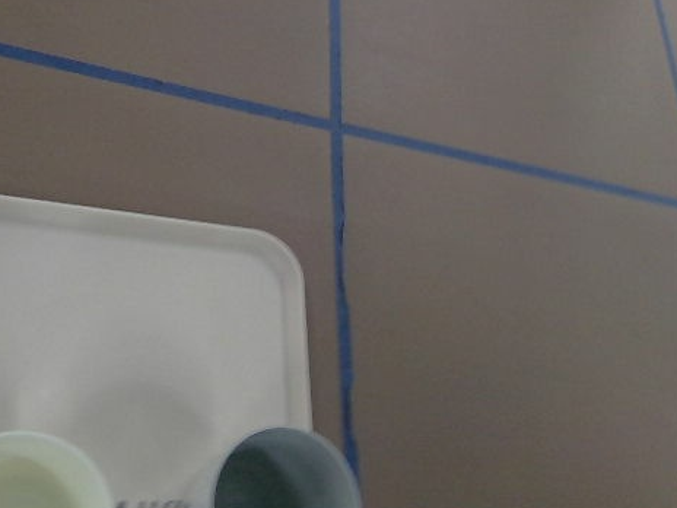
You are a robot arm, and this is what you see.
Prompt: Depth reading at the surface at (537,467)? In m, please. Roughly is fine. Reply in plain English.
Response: The depth of the surface at (537,467) is 0.49 meters.

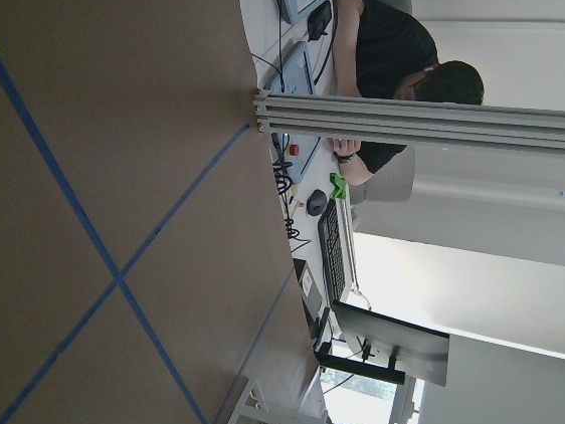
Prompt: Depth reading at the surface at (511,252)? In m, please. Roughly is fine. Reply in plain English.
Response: The depth of the surface at (511,252) is 2.39 meters.

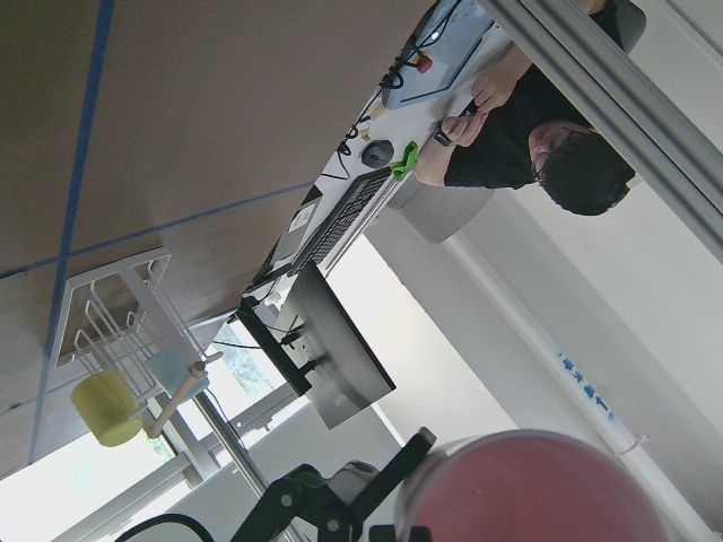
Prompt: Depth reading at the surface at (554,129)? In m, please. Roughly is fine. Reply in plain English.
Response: The depth of the surface at (554,129) is 1.27 meters.

